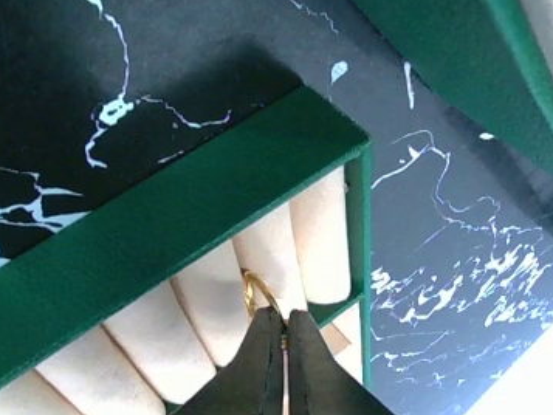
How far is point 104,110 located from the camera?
0.379ft

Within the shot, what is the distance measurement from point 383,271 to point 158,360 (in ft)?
0.39

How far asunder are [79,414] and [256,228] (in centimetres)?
6.1

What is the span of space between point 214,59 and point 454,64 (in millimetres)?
47

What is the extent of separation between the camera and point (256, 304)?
159 millimetres

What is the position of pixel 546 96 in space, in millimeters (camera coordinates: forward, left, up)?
(87, -39, 16)

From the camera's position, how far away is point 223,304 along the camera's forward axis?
0.492ft

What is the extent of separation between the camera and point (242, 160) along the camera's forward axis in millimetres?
132

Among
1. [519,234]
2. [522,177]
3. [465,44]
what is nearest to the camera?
[465,44]

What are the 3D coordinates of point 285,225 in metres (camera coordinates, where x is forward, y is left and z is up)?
(0.143, -0.002, -0.004)

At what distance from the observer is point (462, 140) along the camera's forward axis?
0.21 meters

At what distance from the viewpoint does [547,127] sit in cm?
10.1

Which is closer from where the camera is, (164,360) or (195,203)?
(195,203)

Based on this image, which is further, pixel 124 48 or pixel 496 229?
pixel 496 229

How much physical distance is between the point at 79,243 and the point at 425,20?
0.08 metres

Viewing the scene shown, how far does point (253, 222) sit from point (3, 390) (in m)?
0.06

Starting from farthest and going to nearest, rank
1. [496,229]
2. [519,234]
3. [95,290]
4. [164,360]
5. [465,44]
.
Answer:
[519,234] > [496,229] > [164,360] > [95,290] > [465,44]

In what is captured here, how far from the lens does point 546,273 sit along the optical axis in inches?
16.42

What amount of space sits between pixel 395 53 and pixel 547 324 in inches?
18.69

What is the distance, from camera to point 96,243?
0.12 meters

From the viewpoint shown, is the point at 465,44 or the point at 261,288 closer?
the point at 465,44

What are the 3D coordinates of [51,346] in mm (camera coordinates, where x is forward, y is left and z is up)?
(111, 41, -26)

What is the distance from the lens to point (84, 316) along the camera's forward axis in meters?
0.11
